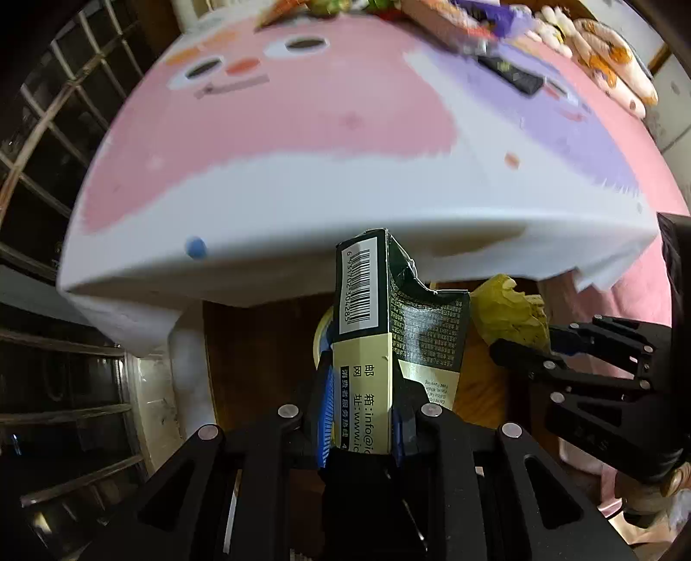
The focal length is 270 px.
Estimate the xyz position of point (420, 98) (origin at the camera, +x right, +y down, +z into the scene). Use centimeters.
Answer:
(5.2, -15.5, 16.1)

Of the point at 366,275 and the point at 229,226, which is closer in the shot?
the point at 366,275

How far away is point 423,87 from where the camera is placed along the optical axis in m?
0.17

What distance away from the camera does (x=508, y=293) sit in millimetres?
146

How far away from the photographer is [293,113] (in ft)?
0.49

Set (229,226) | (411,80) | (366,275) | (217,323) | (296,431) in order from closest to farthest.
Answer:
(296,431), (366,275), (229,226), (411,80), (217,323)

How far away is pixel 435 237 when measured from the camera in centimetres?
14.4

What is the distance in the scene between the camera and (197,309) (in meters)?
0.63

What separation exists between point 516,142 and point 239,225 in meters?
0.21

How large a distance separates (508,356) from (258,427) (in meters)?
0.15

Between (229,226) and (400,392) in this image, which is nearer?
(400,392)

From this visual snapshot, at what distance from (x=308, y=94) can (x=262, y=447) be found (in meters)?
0.22

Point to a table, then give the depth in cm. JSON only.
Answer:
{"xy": [302, 207], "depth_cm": 13.4}

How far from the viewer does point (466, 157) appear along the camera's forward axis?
5.87 inches

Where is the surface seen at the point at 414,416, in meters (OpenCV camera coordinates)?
(0.019, 0.038, 0.077)

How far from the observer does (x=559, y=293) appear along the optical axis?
18.70 inches

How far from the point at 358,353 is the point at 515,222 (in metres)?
0.13

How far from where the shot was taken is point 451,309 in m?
0.14

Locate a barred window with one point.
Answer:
(52, 143)
